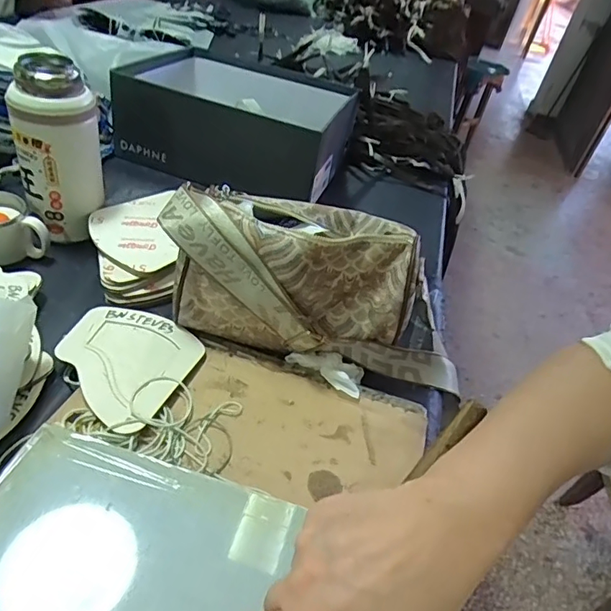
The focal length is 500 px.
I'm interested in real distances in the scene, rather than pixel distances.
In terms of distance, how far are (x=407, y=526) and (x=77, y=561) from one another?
0.195 meters

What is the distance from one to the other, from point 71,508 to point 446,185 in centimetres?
75.3

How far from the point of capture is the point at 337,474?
0.387 meters

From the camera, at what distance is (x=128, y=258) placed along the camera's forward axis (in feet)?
1.692

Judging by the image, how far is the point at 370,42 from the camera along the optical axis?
1.630 metres

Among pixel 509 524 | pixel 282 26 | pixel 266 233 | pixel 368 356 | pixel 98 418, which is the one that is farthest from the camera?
pixel 282 26

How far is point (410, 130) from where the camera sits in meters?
0.892

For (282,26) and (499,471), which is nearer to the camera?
(499,471)

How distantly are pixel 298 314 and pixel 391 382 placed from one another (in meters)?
0.133

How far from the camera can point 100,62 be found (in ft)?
2.561

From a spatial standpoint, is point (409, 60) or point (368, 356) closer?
point (368, 356)

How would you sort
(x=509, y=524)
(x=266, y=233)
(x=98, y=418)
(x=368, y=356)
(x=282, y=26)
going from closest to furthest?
(x=509, y=524) < (x=98, y=418) < (x=266, y=233) < (x=368, y=356) < (x=282, y=26)

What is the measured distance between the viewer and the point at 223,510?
32.6 centimetres

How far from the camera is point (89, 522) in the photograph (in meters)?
0.308

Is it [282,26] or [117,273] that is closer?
[117,273]

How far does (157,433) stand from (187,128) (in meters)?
0.440

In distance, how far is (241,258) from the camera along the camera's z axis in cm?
41.5

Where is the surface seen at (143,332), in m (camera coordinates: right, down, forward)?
(-0.153, 0.025, 0.467)

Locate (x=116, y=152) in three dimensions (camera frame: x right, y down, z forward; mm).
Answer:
(-275, -222, 719)

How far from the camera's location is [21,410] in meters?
0.399

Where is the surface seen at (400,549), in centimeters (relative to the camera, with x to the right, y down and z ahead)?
(4.4, 11.4, 23.1)

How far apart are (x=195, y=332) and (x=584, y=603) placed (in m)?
1.115

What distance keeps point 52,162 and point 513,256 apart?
2196 mm
